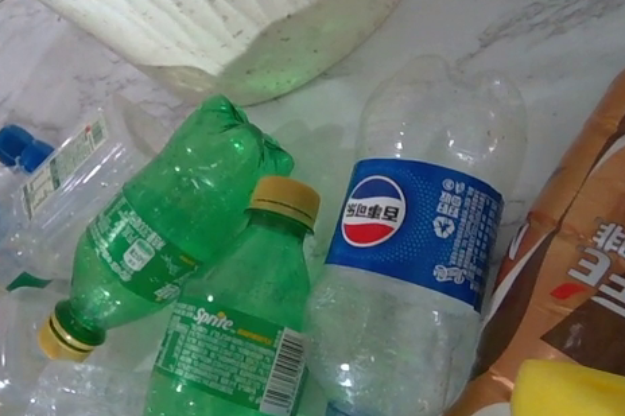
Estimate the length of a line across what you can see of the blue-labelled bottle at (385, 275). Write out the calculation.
Physical size ≈ 5.3 cm
Edge pixels: (326, 259), (480, 302)
Size in the image = sqrt((480 - 326)^2 + (302 - 259)^2) = 160 px
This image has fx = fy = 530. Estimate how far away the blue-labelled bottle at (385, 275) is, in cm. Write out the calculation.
Distance from the camera = focal length * physical size / size in the image = 530 * 5.3 / 160 = 17.6 cm
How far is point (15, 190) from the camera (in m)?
0.362
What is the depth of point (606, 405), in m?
0.072
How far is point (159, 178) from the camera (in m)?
0.252
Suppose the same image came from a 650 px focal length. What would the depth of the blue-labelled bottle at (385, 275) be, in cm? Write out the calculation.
Distance from the camera = focal length * physical size / size in the image = 650 * 5.3 / 160 = 21.5 cm
